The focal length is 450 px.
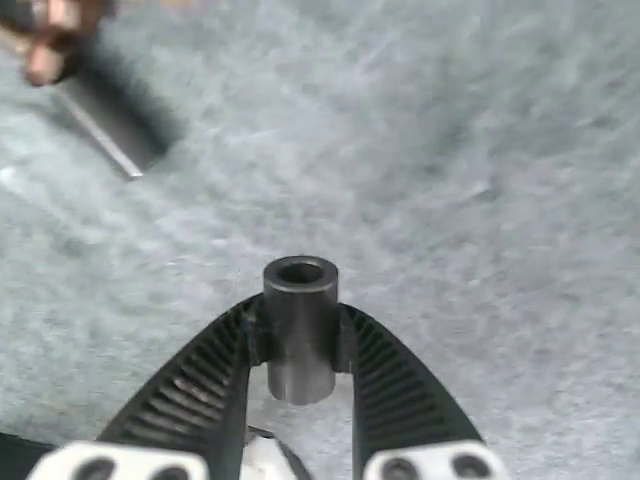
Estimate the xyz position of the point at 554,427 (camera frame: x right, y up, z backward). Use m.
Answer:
(0.106, -0.088, -0.213)

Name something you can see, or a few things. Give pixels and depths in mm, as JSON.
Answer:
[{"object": "dark sleeve", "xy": [300, 350], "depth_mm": 114}]

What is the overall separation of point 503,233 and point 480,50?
6.6cm

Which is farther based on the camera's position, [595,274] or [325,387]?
[595,274]

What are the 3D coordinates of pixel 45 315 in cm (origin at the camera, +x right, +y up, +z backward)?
(-12.6, -3.3, -20.0)

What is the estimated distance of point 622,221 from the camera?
0.543 feet

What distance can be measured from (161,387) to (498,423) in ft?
0.58

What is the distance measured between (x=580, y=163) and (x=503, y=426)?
0.13 meters

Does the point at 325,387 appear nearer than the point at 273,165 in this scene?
Yes

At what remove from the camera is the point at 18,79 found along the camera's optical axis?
156 mm

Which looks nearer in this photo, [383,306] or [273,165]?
[273,165]

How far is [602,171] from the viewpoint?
15.8 cm

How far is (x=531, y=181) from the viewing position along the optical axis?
0.16 m

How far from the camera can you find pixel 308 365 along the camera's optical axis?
11.6 cm

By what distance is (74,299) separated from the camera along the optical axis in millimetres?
195

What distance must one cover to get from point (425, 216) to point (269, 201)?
2.33 inches

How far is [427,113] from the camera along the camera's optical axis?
0.15 meters

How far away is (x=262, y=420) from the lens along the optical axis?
227mm
